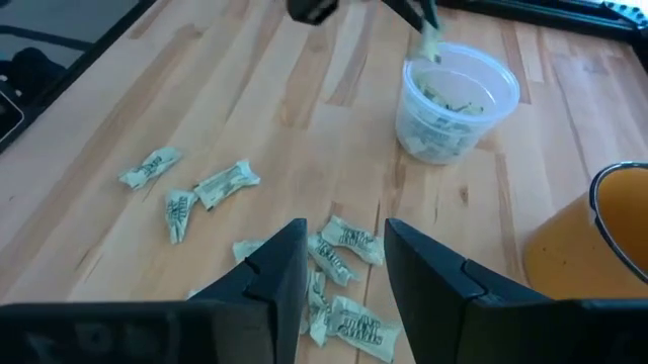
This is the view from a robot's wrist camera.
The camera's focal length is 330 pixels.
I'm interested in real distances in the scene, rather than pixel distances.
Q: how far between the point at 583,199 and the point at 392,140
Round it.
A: 18 cm
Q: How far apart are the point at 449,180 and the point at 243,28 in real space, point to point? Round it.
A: 34 cm
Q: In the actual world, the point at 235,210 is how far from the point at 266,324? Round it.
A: 25 cm
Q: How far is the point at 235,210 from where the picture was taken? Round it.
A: 30 cm
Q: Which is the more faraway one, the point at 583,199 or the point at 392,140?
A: the point at 392,140
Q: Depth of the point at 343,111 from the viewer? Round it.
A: 38 cm
